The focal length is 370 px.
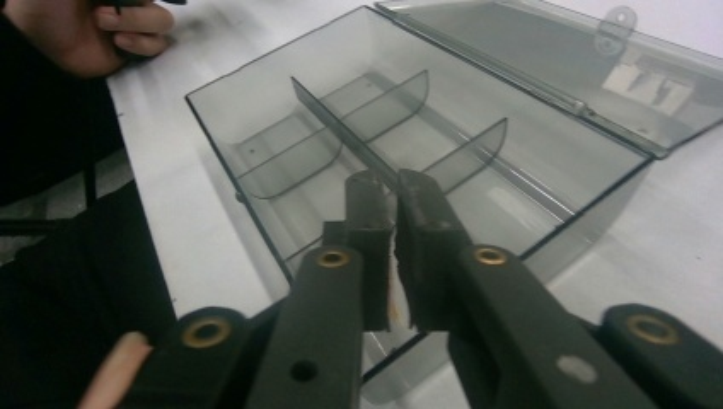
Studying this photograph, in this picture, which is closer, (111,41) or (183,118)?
(183,118)

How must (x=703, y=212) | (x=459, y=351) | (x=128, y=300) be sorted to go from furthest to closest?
(x=128, y=300) → (x=703, y=212) → (x=459, y=351)

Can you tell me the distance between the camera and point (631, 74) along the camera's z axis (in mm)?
208

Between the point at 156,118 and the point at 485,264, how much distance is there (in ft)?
0.92

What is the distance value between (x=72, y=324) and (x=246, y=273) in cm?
17.9

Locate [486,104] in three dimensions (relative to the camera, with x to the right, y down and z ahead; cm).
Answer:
(7.3, -5.8, 21.4)

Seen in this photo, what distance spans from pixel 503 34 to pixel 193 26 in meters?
0.29

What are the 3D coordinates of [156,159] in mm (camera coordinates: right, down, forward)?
(-136, -30, 245)

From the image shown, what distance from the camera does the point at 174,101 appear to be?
0.931ft

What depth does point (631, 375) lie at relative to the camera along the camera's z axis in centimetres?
5.2

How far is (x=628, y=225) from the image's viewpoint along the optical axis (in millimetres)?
154

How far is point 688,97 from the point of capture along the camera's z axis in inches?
7.45

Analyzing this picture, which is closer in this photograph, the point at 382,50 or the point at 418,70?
the point at 418,70

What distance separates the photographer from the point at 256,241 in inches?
7.38

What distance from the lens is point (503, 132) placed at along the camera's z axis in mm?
178

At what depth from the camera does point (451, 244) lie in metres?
0.08

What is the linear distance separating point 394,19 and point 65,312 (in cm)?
30.1

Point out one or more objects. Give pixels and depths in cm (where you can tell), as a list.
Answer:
- box (239, 144): 23.4 cm
- thin tan band (393, 283)
